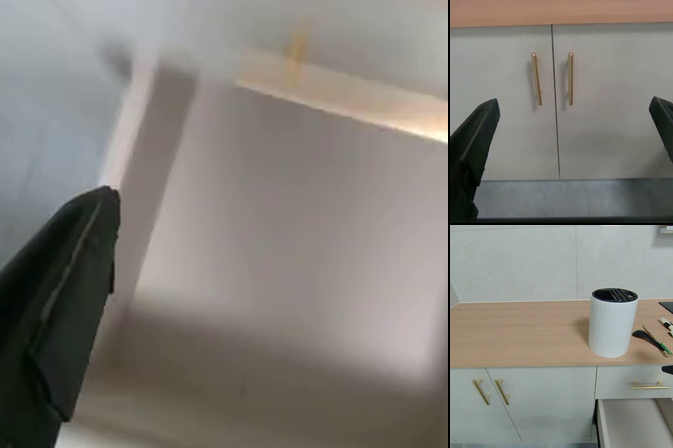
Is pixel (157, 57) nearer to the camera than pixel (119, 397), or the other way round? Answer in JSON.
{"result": "pixel (157, 57)"}

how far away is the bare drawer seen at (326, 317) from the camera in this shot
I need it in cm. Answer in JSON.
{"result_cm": 58.2}

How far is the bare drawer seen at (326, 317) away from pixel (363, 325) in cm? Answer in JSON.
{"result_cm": 3.7}

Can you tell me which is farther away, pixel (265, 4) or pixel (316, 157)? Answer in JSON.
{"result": "pixel (316, 157)"}

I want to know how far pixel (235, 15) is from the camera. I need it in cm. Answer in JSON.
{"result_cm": 32.6}

